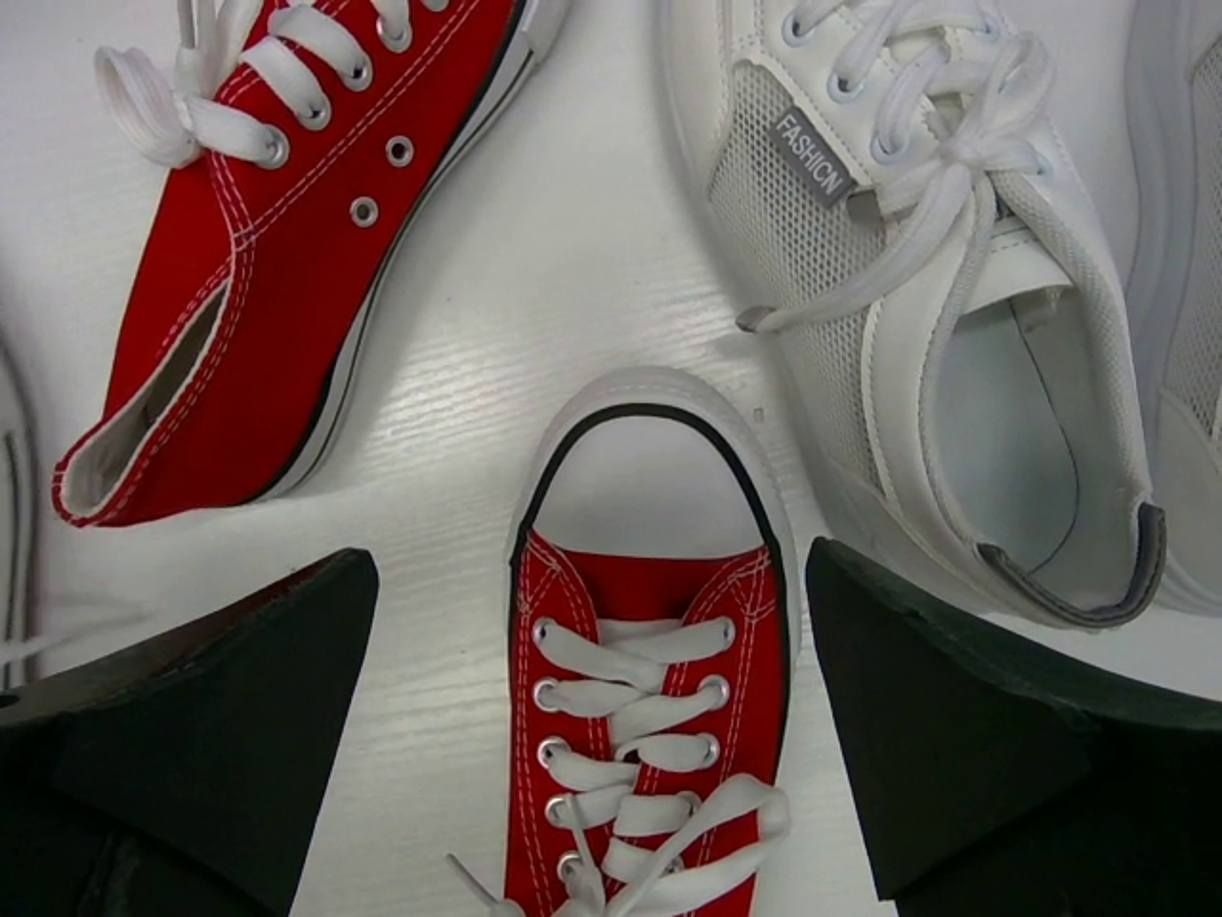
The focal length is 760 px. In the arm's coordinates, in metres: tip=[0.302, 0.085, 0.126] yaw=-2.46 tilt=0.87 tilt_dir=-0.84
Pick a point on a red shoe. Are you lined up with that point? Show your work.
Red shoe: at (655, 631)
Spot straight below the gripper: (609, 533)
Gap right in the image ~ 0.013 m
Gap up in the image ~ -0.027 m
Image right, in the arm's axes = (cos(yaw), sin(yaw)) = (cos(-2.46), sin(-2.46)) = (-0.777, -0.630)
Image up, in the arm's axes = (-sin(yaw), cos(yaw)) = (0.630, -0.777)
Move = gap right * image right + gap up * image up = 0.013 * (-0.777, -0.630) + (-0.027) * (0.630, -0.777) = (-0.027, 0.013) m
New position = tip + move = (0.302, 0.085) + (-0.027, 0.013) = (0.275, 0.098) m
Length of the move = sqrt((-0.027)**2 + 0.013**2) = 0.030 m
Lined up (within 0.02 m)? 0.030 >= 0.02, so no
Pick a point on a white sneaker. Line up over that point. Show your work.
White sneaker: at (913, 234)
Spot straight below the gripper: (609, 533)
Gap right in the image ~ 0.069 m
Gap up in the image ~ 0.068 m
Image right, in the arm's axes = (cos(yaw), sin(yaw)) = (cos(-2.46), sin(-2.46)) = (-0.777, -0.630)
Image up, in the arm's axes = (-sin(yaw), cos(yaw)) = (0.630, -0.777)
Move = gap right * image right + gap up * image up = 0.069 * (-0.777, -0.630) + 0.068 * (0.630, -0.777) = (-0.011, -0.096) m
New position = tip + move = (0.302, 0.085) + (-0.011, -0.096) = (0.291, -0.011) m
Length of the move = sqrt((-0.011)**2 + (-0.096)**2) = 0.097 m
Lined up before moving (within 0.02 m)? 0.097 >= 0.02, so no
